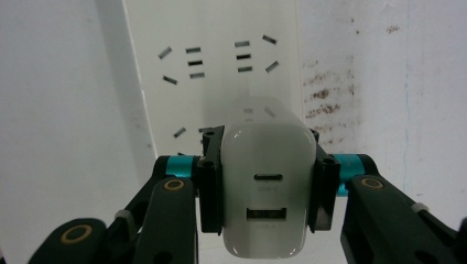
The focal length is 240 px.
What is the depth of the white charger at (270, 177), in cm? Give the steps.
Physical size ~ 2.9 cm
Edge pixels: (224, 177), (311, 177)
Size in the image = 311 - 224 = 87 px
Depth = focal length * physical size / size in the image = 240 * 2.9 / 87 = 8.0 cm
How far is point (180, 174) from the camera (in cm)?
8.3
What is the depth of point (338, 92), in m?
0.16
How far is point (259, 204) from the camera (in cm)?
8.1
